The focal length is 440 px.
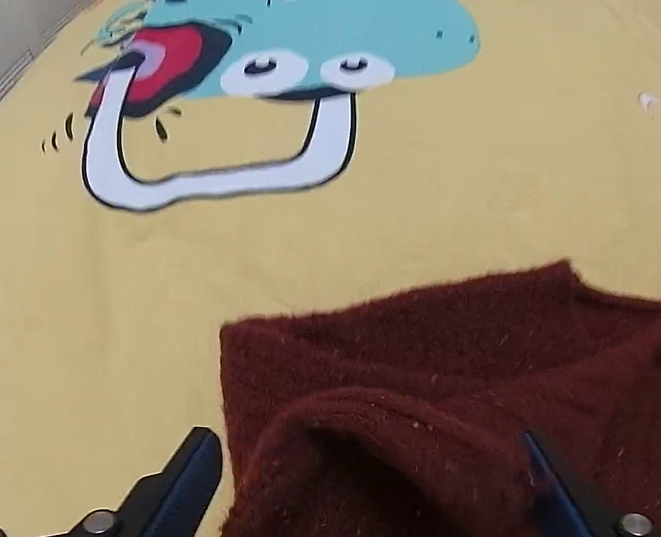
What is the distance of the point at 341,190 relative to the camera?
27.7cm

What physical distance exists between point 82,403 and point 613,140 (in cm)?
43.0

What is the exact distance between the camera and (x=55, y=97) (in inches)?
17.79

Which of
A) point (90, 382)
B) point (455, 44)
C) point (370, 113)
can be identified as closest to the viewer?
point (90, 382)

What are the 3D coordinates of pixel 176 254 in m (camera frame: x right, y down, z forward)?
(-0.099, -0.011, 0.265)

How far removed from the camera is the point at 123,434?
0.206 meters

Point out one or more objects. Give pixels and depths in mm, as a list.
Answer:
- maroon knit sweater (609,404): 161 mm

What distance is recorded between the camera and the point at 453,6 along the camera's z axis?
0.461m

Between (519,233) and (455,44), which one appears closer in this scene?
(519,233)

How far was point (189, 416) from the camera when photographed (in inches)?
8.19

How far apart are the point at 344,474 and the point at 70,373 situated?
7.47 inches

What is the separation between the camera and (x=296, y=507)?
139 millimetres

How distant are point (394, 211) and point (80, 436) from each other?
23.3 cm

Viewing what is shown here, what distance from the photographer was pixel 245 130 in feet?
1.071

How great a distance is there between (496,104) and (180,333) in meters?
0.294

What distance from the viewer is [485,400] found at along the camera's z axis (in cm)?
16.5

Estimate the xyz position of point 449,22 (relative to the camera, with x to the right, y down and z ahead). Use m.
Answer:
(0.129, -0.288, 0.427)

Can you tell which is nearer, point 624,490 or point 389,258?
point 624,490
